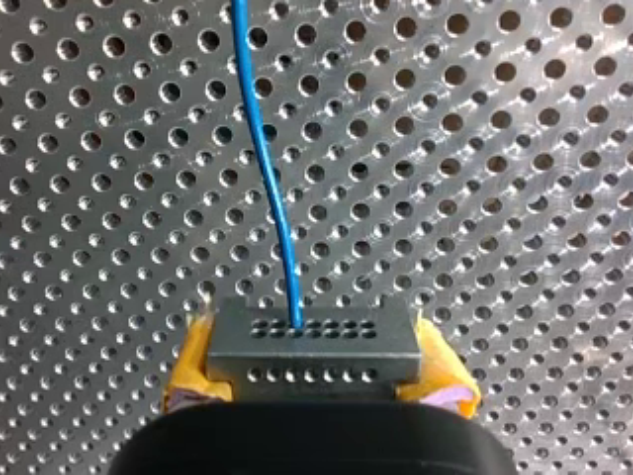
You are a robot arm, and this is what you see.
Looking through the camera, the perforated table seen at (32, 198) is about 28.4 cm away.
The surface at (32, 149) appears at a camera distance of 27.2 cm.
The surface at (214, 224) is at a depth of 28.7 cm.
